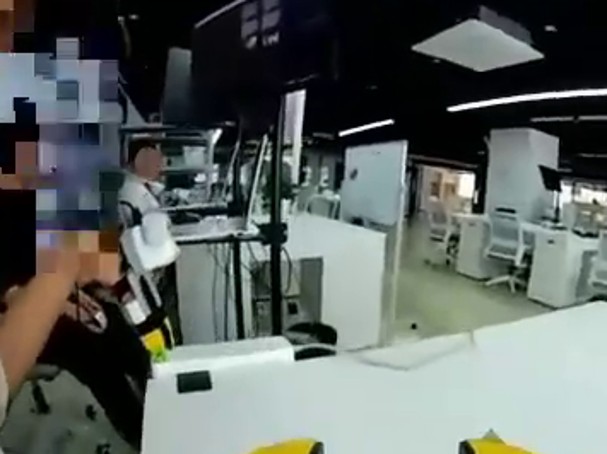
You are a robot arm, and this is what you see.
Input: Give me the range from the camera to the surface at (347, 291). Round it. Spell it out.
Output: two hundred seven centimetres
Input: Distance from the surface at (168, 135) to the surface at (264, 395)? Round it. Spell it out.
Output: four hundred eighty-four centimetres
Input: How far off is the surface at (294, 142) from whoever took this picture? Round it. Spell it out.
Output: three hundred thirty-nine centimetres
